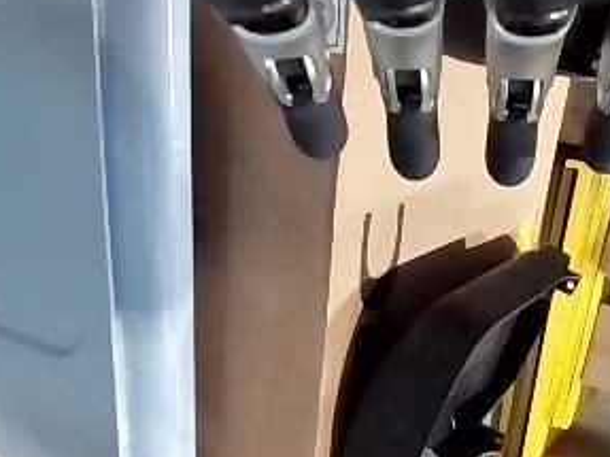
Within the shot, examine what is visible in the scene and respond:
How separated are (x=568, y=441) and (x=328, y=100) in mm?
2029

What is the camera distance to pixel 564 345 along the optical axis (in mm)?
1633

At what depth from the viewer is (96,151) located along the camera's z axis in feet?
1.057

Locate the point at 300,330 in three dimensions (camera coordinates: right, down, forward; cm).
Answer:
(-0.2, 4.8, 31.6)

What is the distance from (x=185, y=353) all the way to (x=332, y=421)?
7.8 centimetres

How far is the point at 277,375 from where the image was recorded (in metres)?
0.328

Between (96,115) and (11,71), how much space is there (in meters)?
0.057

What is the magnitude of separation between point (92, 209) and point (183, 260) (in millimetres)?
52

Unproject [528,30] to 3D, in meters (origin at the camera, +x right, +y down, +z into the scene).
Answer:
(0.044, -0.040, 0.131)

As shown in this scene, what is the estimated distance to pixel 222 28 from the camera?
306mm

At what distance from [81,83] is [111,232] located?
0.063 meters

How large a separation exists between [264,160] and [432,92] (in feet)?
0.552

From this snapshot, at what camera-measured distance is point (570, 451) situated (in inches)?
72.32

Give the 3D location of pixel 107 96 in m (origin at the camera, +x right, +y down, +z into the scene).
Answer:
(-0.076, -0.051, 0.303)

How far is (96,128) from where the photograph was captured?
31.8 cm

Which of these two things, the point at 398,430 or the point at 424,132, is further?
the point at 398,430

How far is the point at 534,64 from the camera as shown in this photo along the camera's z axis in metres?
0.134

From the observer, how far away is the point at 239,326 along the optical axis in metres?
0.336

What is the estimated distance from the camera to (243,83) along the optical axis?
12.10 inches

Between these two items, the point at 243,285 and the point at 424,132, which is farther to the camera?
the point at 243,285

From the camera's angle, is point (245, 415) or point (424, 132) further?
point (245, 415)
